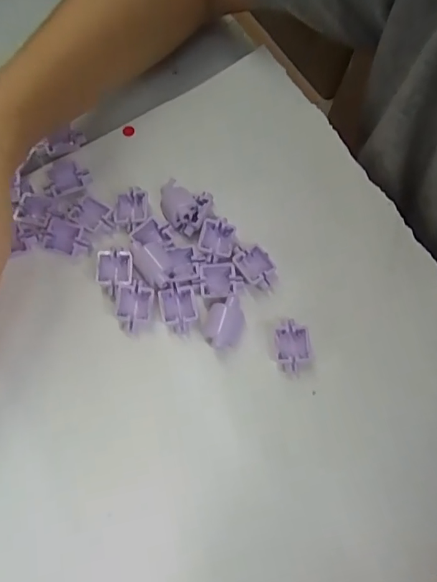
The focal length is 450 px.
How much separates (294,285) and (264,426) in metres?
0.09

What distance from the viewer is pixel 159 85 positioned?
0.30 m

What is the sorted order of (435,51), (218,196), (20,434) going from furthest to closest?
(218,196) > (20,434) > (435,51)

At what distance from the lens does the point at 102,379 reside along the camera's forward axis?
26.7 cm

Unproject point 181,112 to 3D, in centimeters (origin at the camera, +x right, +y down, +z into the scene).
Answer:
(-2.4, -11.7, 29.4)

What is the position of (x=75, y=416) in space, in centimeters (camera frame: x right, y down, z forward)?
(-8.3, 7.3, 25.8)

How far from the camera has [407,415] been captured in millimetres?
253

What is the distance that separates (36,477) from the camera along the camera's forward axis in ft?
0.79

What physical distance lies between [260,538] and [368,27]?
291 mm

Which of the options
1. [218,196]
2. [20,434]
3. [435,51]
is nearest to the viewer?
[435,51]

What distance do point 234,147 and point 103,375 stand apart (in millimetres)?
167

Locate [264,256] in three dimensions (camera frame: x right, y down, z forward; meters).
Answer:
(0.027, -0.020, 0.259)

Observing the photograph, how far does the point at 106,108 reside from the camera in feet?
0.92

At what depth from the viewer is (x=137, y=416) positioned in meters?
0.27

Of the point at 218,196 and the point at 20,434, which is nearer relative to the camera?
the point at 20,434

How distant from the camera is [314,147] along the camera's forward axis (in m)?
0.28

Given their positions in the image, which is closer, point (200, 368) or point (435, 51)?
point (435, 51)

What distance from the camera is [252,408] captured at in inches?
10.64

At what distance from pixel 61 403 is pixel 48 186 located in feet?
0.42

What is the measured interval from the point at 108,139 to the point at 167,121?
0.134 ft

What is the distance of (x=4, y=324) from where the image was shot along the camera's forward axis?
9.89 inches

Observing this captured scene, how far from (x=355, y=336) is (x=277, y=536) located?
0.387 feet
